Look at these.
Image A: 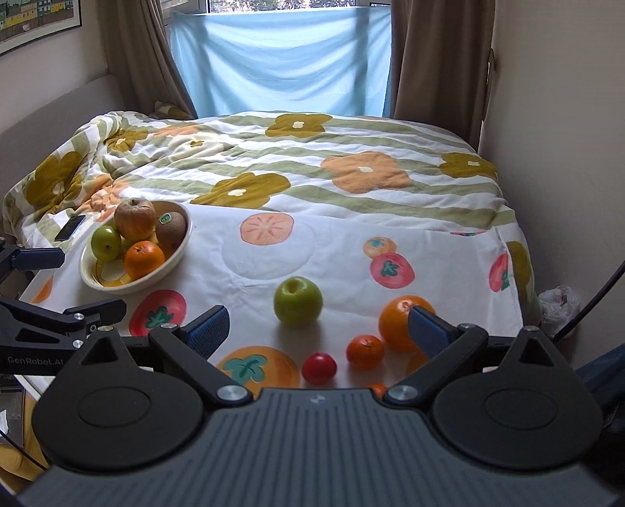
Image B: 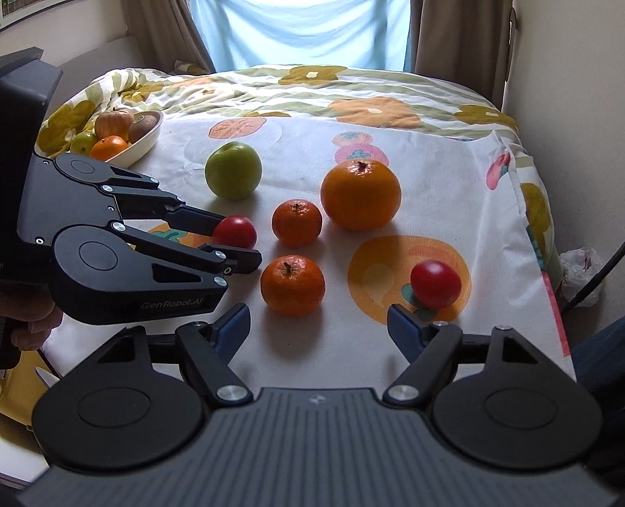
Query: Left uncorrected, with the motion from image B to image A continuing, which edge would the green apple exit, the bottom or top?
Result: Bottom
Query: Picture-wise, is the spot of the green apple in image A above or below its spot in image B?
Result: Below
